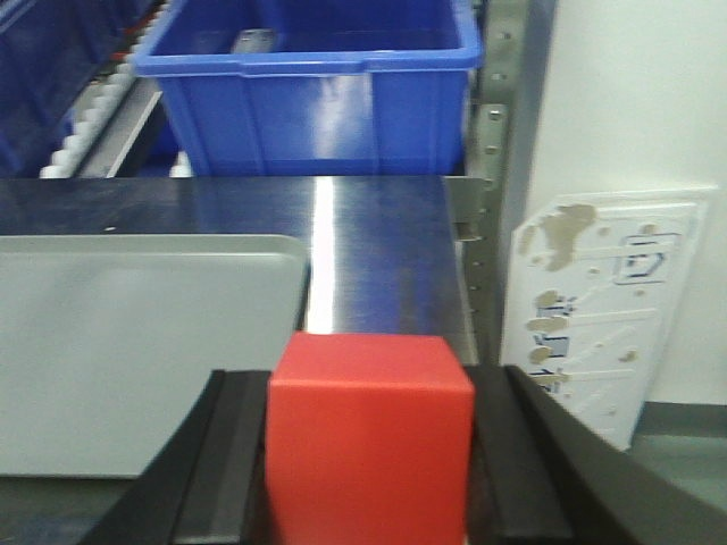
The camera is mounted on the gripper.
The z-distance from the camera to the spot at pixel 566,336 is 1034 millimetres.
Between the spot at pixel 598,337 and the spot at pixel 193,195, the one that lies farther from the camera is the spot at pixel 598,337.
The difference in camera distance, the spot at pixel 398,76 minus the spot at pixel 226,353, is 150 millimetres.
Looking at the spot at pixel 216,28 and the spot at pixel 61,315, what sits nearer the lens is the spot at pixel 61,315.
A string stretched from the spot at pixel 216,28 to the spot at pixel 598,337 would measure 821 millimetres.
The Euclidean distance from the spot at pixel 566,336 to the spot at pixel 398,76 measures 665 millimetres.
